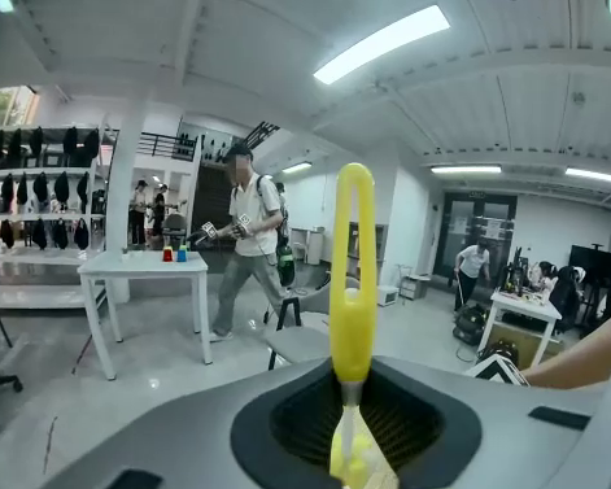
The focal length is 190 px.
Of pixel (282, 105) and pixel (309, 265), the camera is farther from pixel (309, 265).
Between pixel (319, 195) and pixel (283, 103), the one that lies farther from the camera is pixel (319, 195).
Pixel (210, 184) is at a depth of 4.25 m.
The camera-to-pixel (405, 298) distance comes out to 3.30 m.
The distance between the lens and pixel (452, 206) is 4.00 m.
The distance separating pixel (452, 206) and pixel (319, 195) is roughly 3.33 m.
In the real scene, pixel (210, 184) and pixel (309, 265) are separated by 2.83 m, point to point.
